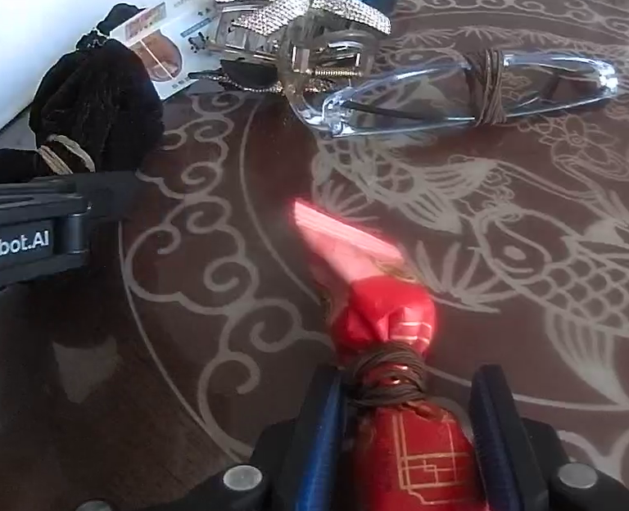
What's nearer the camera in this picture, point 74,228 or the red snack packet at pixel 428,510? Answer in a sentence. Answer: Between the red snack packet at pixel 428,510 and point 74,228, the nearer to the camera turns out to be the red snack packet at pixel 428,510.
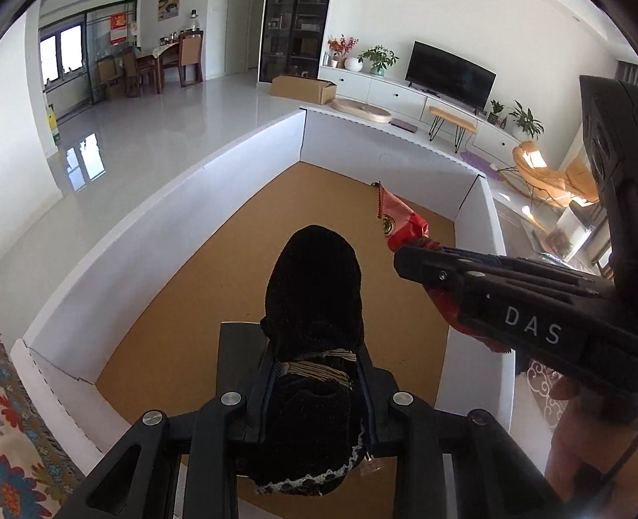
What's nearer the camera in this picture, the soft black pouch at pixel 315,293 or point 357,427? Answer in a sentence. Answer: Between point 357,427 and the soft black pouch at pixel 315,293, the nearer to the camera turns out to be point 357,427.
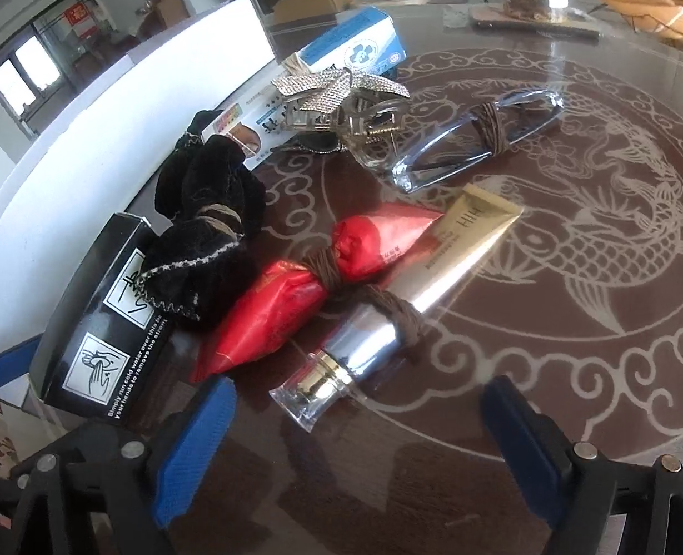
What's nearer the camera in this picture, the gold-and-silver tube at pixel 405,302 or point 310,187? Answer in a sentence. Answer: Between point 310,187 and the gold-and-silver tube at pixel 405,302, the nearer to the camera turns out to be the gold-and-silver tube at pixel 405,302.
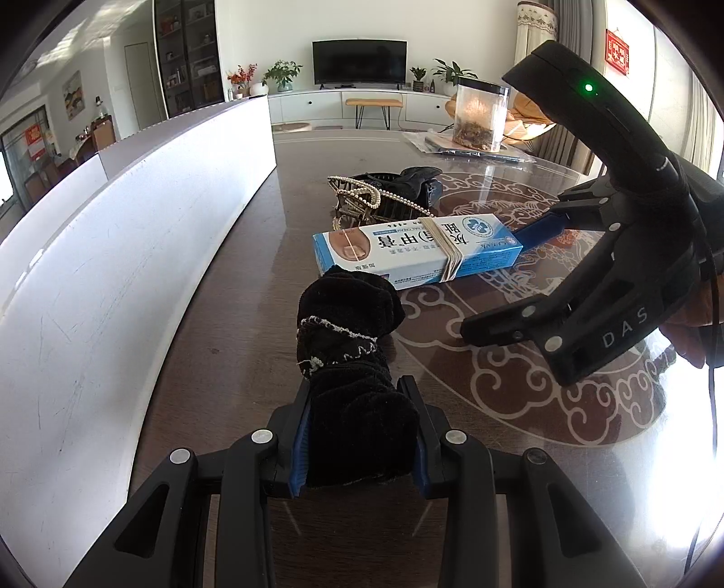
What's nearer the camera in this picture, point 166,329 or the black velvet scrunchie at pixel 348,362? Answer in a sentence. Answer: Between the black velvet scrunchie at pixel 348,362 and point 166,329, the nearer to the camera turns out to be the black velvet scrunchie at pixel 348,362.
